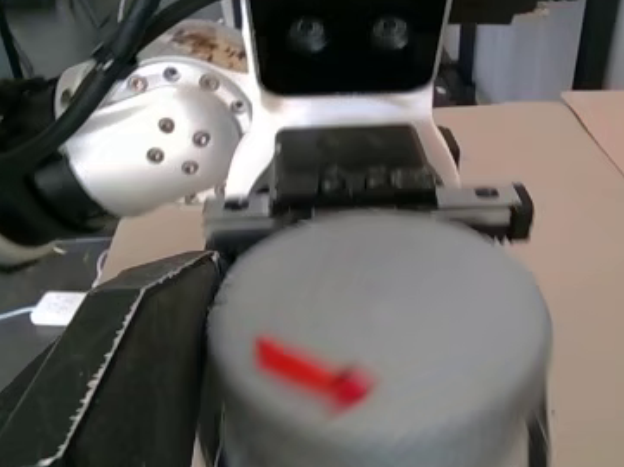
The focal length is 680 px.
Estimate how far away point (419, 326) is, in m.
0.092
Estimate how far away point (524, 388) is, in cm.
8.7
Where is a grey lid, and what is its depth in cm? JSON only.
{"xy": [403, 298], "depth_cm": 9.8}
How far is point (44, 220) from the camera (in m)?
0.244
